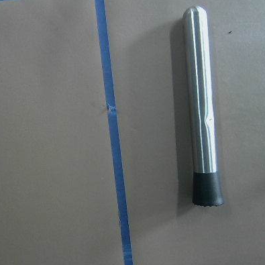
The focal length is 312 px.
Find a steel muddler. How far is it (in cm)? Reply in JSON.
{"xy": [201, 104], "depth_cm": 32.6}
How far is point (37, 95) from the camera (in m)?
0.343
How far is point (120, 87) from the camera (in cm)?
34.2
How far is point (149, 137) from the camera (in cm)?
34.7
